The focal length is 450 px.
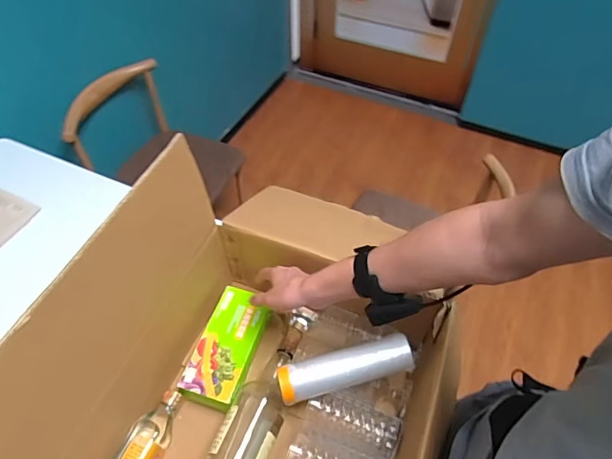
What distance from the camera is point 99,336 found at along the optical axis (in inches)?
23.84

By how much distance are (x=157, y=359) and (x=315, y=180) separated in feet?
6.000

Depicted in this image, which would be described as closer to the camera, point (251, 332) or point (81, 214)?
point (251, 332)

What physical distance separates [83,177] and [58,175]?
54 mm

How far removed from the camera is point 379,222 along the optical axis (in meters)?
0.850

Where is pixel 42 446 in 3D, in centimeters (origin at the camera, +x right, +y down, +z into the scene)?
(-31.2, 25.7, 53.4)

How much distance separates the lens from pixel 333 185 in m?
2.500

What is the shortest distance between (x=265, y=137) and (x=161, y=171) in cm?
198.3

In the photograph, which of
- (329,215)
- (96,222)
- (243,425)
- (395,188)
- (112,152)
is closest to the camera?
(243,425)

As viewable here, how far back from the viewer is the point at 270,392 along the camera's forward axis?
28.33 inches

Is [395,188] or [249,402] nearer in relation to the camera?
[249,402]

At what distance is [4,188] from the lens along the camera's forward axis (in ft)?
3.463

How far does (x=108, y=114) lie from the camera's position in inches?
64.73

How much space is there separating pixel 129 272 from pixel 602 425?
545 millimetres

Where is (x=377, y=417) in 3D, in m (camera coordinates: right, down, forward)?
(0.106, 0.281, 0.672)

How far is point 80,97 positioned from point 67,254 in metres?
0.685

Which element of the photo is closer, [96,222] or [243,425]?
[243,425]

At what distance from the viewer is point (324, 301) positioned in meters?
0.619

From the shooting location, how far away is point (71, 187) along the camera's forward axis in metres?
1.081

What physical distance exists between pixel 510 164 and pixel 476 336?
47.48 inches

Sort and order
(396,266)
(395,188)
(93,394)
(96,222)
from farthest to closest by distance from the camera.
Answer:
(395,188)
(96,222)
(93,394)
(396,266)

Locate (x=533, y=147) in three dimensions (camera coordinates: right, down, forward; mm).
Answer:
(1276, -460, 2527)

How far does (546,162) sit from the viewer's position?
245.5cm
